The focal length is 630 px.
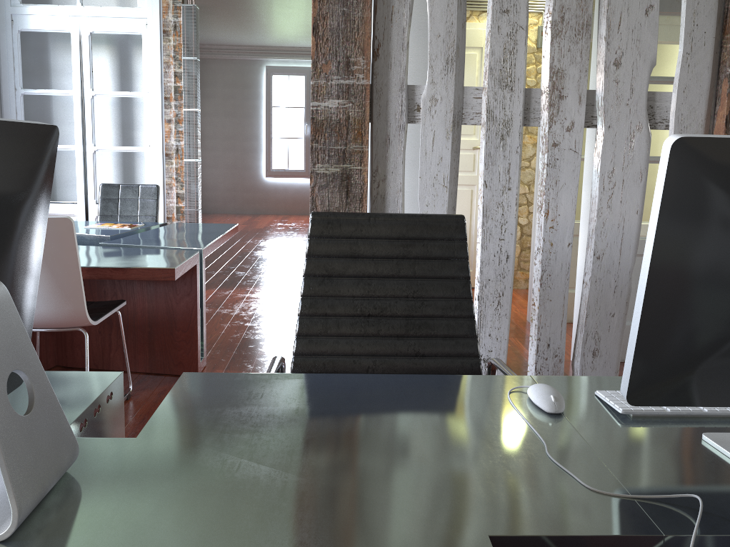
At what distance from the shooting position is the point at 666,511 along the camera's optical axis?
83cm

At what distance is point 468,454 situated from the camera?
974 mm

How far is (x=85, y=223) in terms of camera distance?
427cm

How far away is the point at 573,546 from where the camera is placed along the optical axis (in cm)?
78

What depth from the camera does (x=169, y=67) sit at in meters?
4.90

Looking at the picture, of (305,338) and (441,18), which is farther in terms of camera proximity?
(441,18)

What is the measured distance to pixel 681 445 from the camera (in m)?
1.02

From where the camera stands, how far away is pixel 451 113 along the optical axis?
76.7 inches

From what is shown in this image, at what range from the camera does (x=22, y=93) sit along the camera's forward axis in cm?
492

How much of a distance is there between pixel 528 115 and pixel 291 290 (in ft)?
12.0

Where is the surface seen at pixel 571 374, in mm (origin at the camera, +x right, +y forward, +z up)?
(1132, 3510, -553)

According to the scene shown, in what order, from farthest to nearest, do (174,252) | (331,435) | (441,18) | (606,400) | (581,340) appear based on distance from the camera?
(174,252) > (581,340) > (441,18) > (606,400) > (331,435)

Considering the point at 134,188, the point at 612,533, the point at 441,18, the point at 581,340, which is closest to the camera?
the point at 612,533

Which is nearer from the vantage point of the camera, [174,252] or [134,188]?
[174,252]

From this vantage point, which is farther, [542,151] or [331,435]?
[542,151]

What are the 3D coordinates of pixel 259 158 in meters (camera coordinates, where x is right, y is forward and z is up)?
(-1.93, 11.48, 2.11)

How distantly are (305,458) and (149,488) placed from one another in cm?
22

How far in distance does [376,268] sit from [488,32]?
842 millimetres

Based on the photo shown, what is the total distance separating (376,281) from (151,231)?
2671 millimetres

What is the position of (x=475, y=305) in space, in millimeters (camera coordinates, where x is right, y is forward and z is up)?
(362, 2081, -106)

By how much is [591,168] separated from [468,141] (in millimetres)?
2073

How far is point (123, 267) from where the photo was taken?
2785 millimetres

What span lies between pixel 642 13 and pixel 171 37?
3926mm
